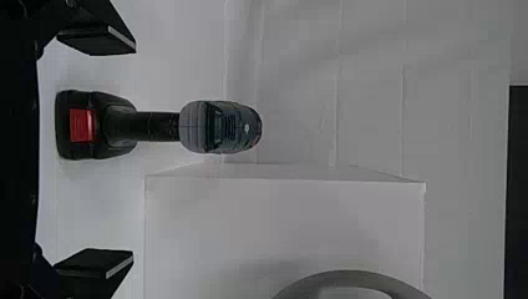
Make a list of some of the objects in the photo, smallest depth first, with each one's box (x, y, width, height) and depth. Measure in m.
- black cordless drill: [56, 91, 207, 68]; 0.232 m
- gray curved handle: [273, 270, 158, 29]; 0.313 m
- white box: [144, 163, 281, 136]; 0.390 m

